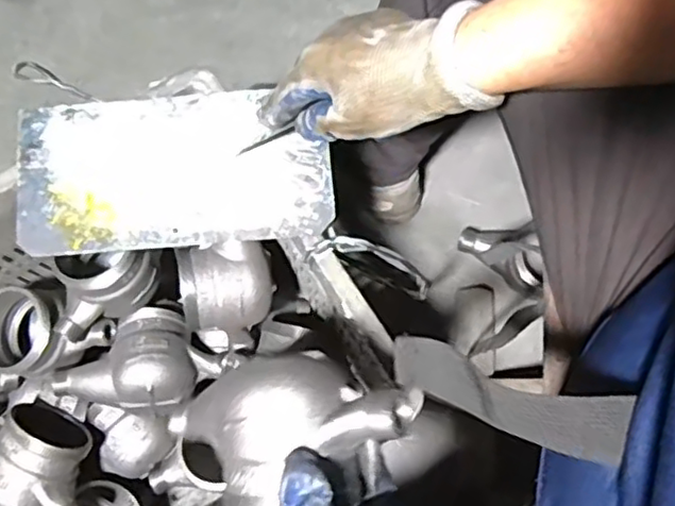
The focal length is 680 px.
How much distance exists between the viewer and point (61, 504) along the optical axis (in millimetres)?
570

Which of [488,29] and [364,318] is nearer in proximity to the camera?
[488,29]

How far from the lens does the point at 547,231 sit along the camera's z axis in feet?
1.416

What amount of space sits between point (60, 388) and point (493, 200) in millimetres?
501

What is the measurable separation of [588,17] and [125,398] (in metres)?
0.479

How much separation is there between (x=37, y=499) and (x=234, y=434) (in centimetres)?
30.8

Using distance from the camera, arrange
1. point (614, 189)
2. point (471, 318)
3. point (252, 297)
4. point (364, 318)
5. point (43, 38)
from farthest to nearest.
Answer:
point (43, 38) > point (471, 318) > point (252, 297) > point (364, 318) > point (614, 189)

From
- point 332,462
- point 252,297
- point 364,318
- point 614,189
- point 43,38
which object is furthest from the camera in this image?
point 43,38

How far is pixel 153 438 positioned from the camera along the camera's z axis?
640 mm

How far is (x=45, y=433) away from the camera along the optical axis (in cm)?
58.3

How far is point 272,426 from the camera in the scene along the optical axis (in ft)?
1.163

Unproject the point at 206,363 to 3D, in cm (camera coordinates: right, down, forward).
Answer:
(-12.3, 10.4, 63.4)

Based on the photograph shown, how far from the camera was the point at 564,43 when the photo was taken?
13.58 inches

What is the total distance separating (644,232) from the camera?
1.266 ft

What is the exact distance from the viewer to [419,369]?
34.9 cm

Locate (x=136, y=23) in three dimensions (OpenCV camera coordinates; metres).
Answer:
(-0.249, -0.284, 0.831)

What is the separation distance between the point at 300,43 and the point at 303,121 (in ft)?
1.330

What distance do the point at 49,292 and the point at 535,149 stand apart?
446mm

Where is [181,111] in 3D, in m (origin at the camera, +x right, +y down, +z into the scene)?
(-0.121, -0.110, 0.520)

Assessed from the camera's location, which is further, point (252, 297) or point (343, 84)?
point (252, 297)

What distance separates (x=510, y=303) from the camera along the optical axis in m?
0.753

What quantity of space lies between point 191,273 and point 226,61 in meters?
0.352

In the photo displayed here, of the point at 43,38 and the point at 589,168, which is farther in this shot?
the point at 43,38
